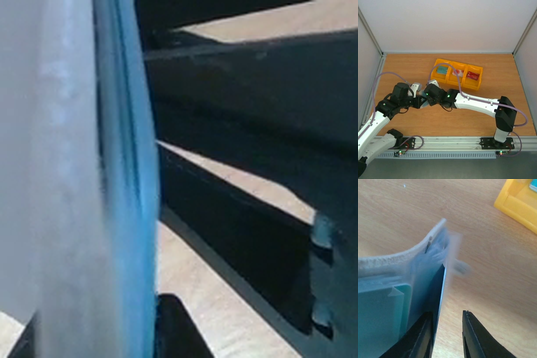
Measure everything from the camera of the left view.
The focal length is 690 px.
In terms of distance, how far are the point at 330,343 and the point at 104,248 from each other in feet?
0.17

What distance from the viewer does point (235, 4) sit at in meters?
0.12

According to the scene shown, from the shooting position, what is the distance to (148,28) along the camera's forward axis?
136mm

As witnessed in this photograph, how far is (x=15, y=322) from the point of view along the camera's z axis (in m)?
0.28

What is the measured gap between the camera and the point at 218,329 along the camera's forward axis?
0.34 metres

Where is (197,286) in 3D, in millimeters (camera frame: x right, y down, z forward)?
(8, 49, 331)

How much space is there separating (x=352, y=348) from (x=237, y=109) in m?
0.04

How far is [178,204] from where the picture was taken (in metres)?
0.13

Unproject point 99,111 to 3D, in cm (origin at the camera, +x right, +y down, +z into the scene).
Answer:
(-0.9, -0.8, 7.5)

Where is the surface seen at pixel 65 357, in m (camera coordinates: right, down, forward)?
(-0.011, 0.018, 0.070)

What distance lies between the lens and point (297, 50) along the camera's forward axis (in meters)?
0.09

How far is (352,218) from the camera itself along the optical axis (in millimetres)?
84

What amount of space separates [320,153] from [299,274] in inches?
1.85

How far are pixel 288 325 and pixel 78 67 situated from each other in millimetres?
63

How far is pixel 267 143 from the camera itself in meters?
0.08

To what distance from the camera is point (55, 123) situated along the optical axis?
7.2 centimetres
